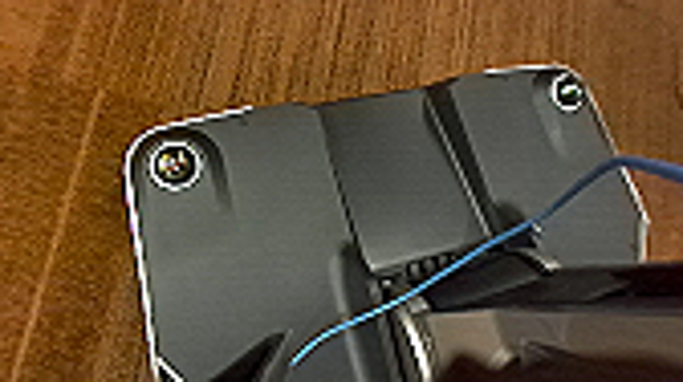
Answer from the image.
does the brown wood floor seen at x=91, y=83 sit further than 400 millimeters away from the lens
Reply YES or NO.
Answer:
YES.
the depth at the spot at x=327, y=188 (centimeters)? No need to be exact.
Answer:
43
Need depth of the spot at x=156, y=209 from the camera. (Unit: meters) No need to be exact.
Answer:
0.39
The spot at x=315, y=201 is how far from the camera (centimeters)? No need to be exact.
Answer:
43
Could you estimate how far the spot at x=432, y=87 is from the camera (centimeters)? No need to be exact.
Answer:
54
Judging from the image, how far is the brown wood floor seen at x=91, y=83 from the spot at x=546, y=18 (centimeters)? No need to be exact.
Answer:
102
